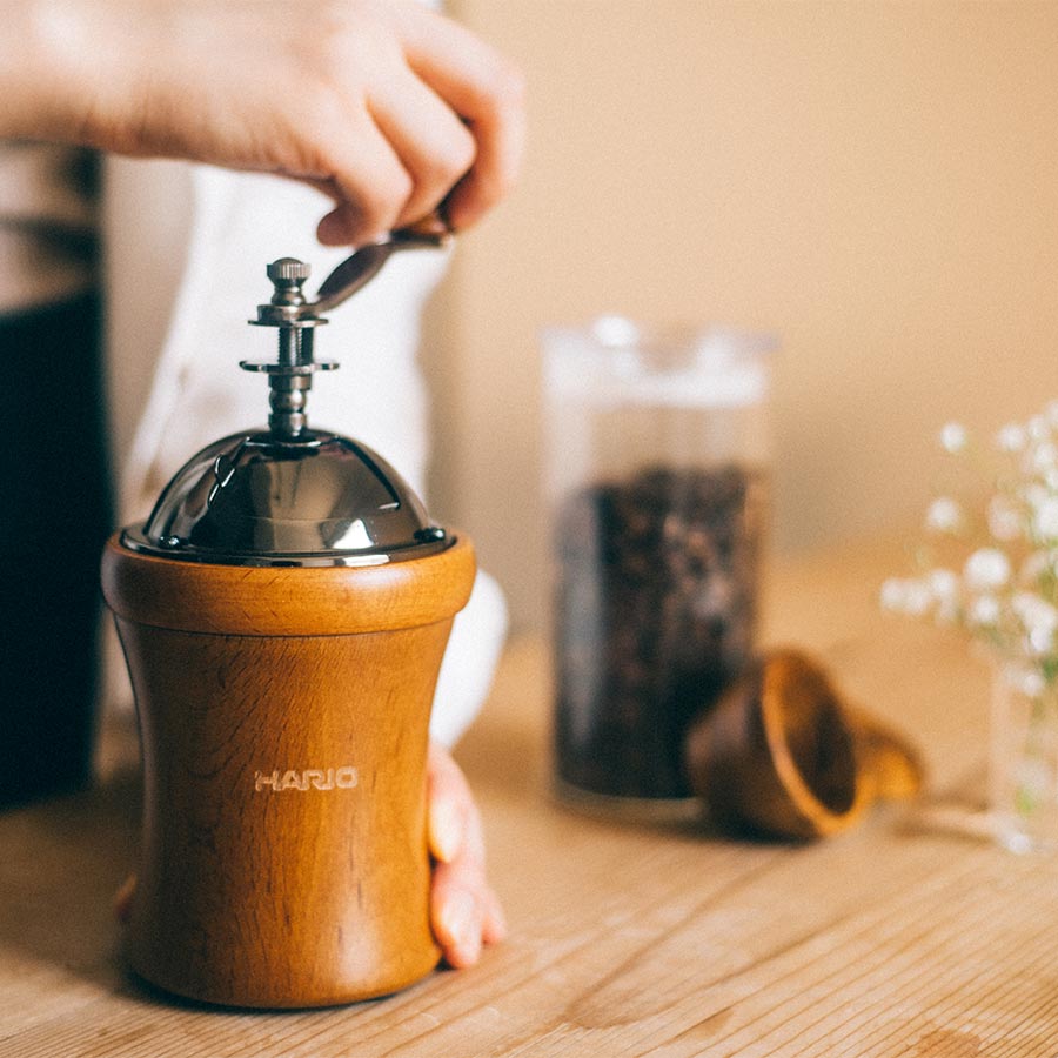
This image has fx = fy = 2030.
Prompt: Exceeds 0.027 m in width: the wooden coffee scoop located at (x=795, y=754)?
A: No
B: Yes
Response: B

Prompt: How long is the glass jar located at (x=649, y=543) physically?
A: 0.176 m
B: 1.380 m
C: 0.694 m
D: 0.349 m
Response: A

